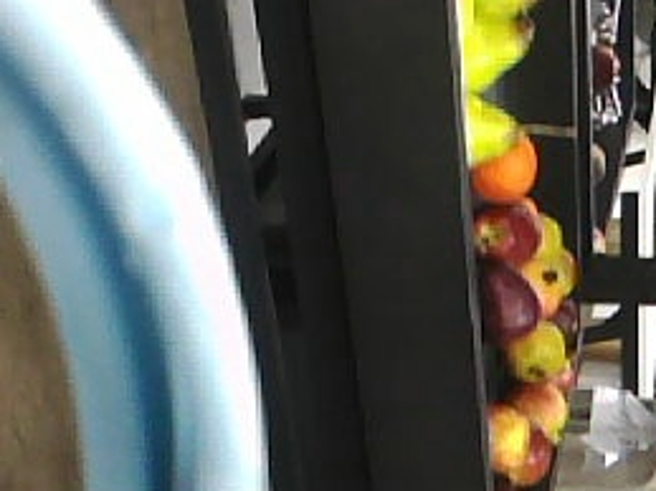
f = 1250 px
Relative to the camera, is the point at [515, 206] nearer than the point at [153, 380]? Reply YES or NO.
NO
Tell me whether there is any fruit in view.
Yes, there is fruit on the right side of the photo.
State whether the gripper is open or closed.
Can't tell; no gripper fingers are clearly visible.
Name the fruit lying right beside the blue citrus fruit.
The citrus fruit is orange, not blue.
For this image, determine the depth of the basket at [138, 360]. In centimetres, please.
The z-distance from the camera to the basket at [138, 360] is 7.5 cm.
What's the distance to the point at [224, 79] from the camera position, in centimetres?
From the lens, the point at [224, 79] is about 107.2 cm away.
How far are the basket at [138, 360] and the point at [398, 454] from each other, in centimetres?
Between the basket at [138, 360] and the point at [398, 454], the distance is 110.4 cm.
